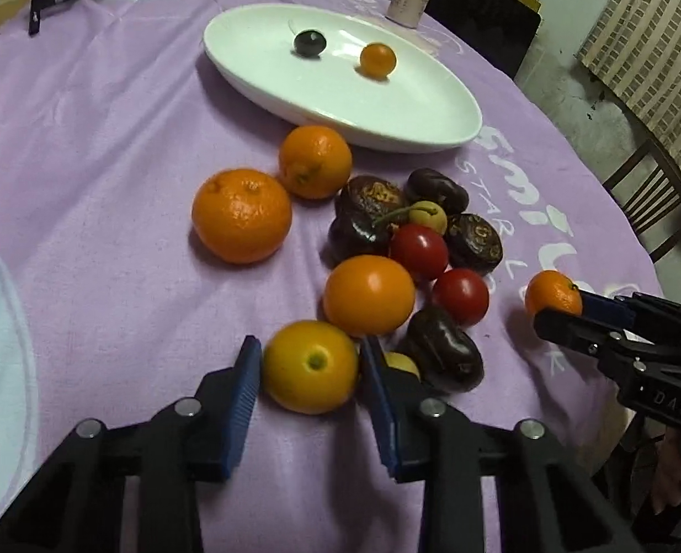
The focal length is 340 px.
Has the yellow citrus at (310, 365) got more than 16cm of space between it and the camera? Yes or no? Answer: No.
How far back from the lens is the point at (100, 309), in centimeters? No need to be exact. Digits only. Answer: 11
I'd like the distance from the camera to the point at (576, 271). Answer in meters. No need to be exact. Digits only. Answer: 0.25
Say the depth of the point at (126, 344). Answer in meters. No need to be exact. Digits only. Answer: 0.11
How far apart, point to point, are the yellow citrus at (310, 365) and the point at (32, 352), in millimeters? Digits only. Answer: 113
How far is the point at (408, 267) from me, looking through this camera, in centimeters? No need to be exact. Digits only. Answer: 17
